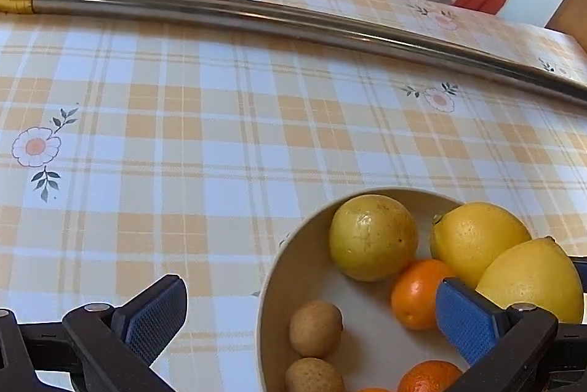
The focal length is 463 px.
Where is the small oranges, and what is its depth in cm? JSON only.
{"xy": [420, 293], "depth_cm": 22.1}
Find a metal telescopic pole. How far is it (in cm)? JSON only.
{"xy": [318, 16], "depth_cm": 36.6}
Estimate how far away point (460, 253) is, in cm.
24.0
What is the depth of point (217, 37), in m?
0.35
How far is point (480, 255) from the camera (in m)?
0.23
